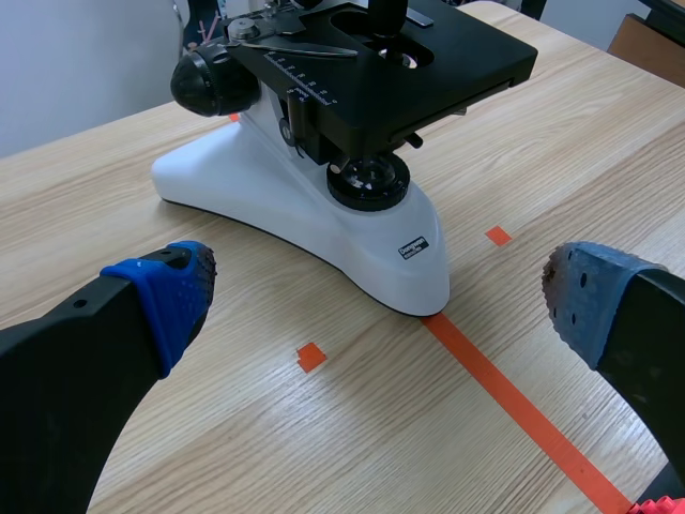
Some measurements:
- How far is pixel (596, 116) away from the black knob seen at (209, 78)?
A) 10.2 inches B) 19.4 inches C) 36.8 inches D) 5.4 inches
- B
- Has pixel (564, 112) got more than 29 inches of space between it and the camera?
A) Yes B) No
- B
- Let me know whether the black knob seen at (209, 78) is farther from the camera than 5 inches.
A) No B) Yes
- B
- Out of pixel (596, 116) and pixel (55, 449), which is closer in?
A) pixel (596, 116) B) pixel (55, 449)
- B
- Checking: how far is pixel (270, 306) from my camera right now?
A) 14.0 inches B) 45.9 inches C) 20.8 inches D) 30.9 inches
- A
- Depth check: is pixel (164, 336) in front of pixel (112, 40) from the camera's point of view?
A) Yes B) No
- A
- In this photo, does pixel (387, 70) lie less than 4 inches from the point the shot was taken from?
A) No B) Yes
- A
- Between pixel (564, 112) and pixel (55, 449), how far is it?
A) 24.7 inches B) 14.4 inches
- A
